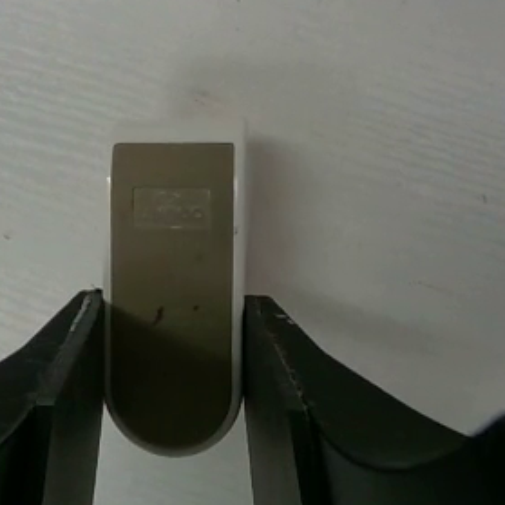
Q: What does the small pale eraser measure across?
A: Around 1.0 inches
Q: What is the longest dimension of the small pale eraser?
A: Around 2.5 inches
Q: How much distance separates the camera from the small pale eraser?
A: Around 5.3 inches
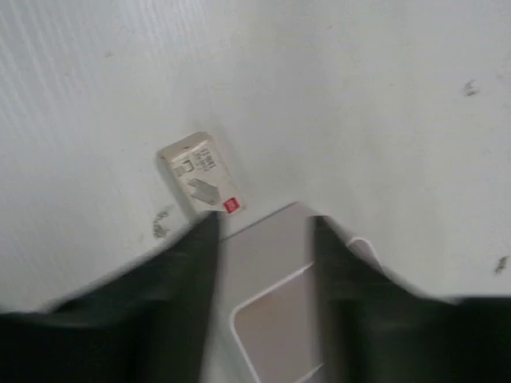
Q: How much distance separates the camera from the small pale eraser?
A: Around 10.5 inches
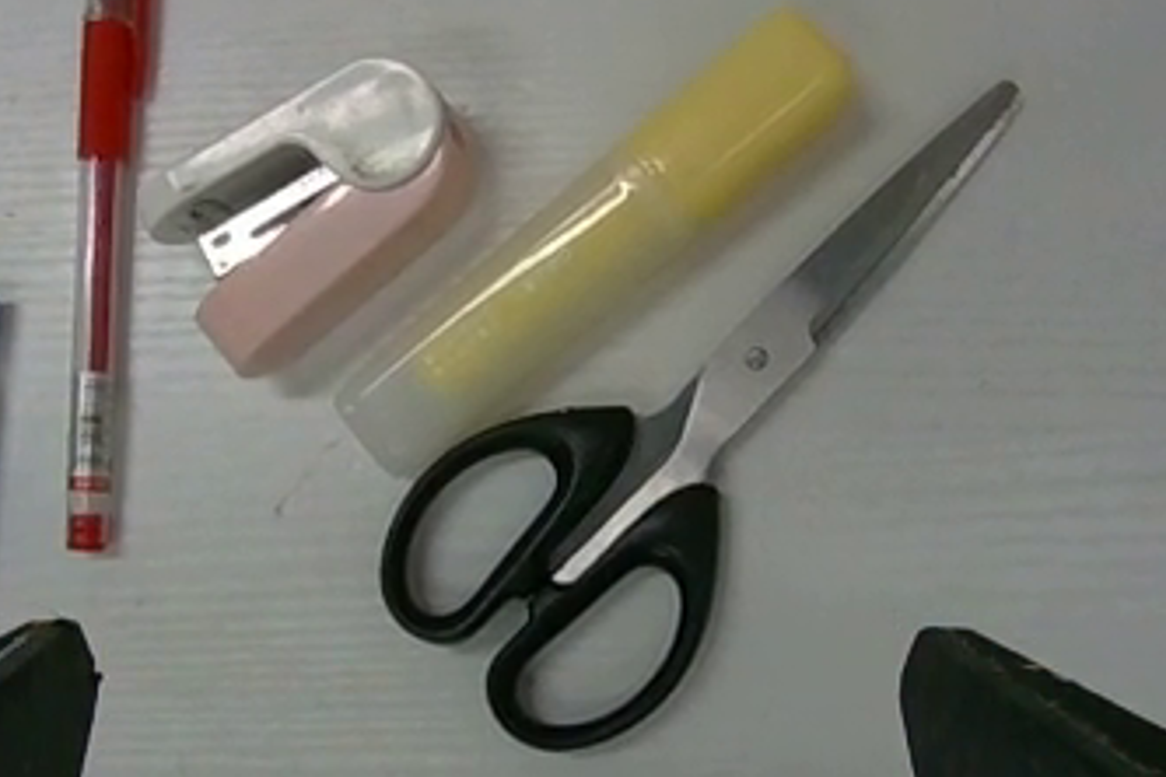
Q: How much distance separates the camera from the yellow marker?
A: Around 10.5 inches
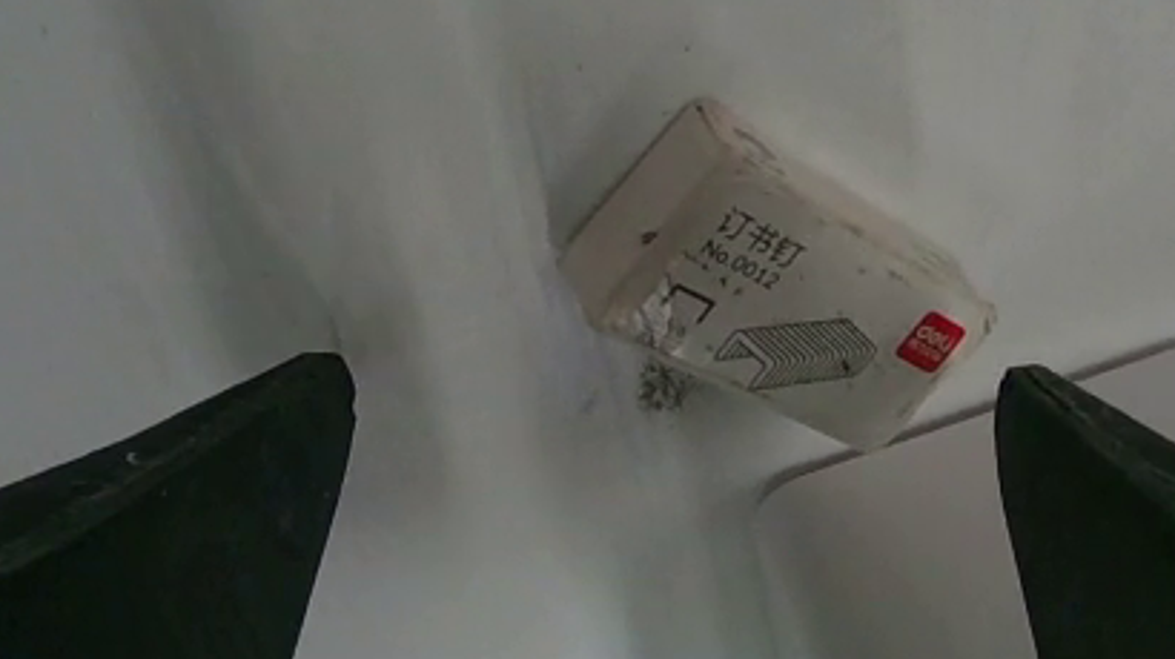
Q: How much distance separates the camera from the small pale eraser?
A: Around 5.6 inches
